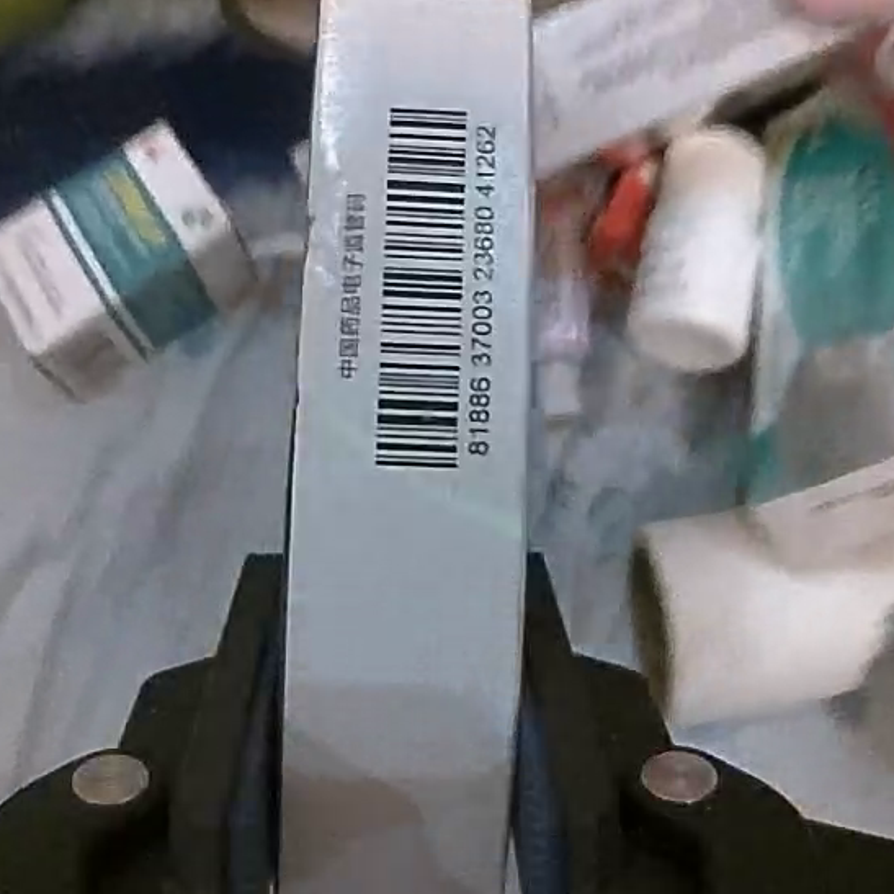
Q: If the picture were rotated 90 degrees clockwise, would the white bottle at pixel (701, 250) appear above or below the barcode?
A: Below
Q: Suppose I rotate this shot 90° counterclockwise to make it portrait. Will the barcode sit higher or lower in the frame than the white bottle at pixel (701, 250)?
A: Lower
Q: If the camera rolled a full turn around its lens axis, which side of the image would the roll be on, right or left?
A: Right
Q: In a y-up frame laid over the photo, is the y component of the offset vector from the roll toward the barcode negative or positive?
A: Positive
